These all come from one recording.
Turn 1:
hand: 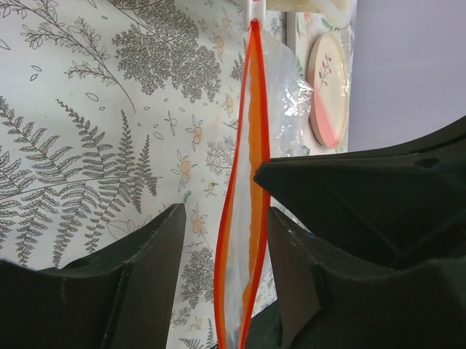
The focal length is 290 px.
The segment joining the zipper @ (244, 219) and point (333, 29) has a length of 0.55 m.
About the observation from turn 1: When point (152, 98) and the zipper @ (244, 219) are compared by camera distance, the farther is point (152, 98).
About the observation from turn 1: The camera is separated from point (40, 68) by 0.16 m.
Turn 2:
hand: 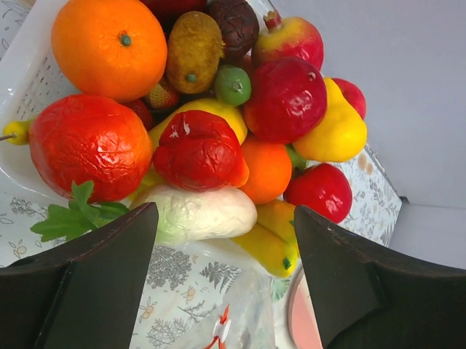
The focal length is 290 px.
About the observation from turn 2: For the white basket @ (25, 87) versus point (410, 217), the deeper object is point (410, 217).
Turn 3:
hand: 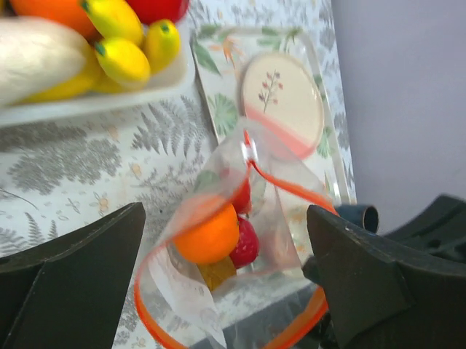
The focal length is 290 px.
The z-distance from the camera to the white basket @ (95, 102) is 0.26 m.
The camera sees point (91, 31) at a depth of 0.25 m.
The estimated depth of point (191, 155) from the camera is 0.44 m.
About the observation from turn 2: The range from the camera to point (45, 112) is 0.17 m.
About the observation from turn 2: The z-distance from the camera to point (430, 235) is 0.75 m.
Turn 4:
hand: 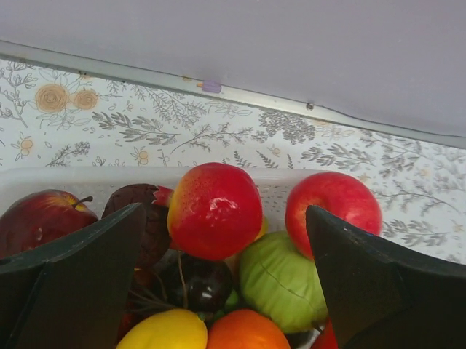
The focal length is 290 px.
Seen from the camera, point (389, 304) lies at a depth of 0.07 m.
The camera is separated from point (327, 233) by 0.12 m.
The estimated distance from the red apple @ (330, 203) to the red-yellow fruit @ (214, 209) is 0.09 m.
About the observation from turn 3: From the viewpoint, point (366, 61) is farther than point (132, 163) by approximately 0.29 m.
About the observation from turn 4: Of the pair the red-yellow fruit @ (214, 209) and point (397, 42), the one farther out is point (397, 42).
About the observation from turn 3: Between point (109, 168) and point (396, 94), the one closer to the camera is point (109, 168).
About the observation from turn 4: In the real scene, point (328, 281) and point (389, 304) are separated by 0.05 m, point to point.
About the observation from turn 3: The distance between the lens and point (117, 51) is 0.20 m.
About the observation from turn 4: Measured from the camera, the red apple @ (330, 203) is 0.22 m away.
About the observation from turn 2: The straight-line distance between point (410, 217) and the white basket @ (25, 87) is 0.92 m.
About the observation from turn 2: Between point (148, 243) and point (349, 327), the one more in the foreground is point (349, 327).
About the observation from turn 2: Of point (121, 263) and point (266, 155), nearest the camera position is point (121, 263).
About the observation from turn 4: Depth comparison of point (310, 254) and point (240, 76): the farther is point (240, 76).
